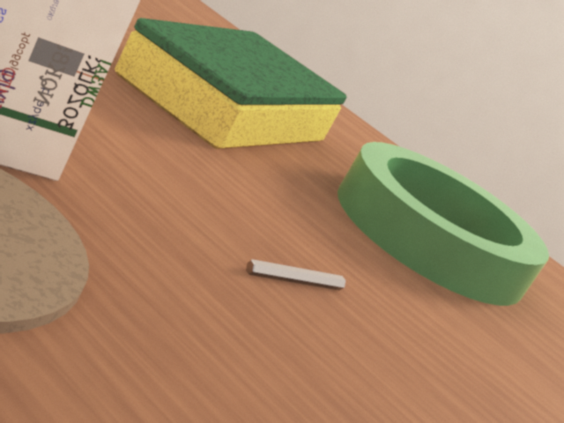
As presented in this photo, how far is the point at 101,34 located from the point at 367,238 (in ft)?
0.571

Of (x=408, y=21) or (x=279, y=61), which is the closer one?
(x=279, y=61)

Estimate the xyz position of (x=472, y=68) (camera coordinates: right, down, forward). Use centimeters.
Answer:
(64.9, -48.7, 333.0)

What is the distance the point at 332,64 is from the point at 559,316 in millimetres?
2984

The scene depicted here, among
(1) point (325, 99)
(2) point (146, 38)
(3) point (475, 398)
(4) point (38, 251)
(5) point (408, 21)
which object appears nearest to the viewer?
(4) point (38, 251)

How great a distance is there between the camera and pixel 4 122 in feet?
1.070

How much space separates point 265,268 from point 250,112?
117mm

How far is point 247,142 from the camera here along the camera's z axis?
468mm

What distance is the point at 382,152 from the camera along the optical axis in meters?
0.488

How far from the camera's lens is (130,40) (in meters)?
0.465

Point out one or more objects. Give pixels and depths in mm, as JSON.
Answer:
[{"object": "sponge", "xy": [228, 85], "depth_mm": 441}]

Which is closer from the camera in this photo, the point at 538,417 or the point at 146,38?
the point at 538,417

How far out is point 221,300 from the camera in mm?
327

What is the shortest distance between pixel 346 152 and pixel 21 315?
315 millimetres

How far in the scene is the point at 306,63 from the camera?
3426 mm

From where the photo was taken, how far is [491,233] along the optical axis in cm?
50.6

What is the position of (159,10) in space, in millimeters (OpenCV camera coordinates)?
(-78, -128, 621)

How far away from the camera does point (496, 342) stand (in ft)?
1.354
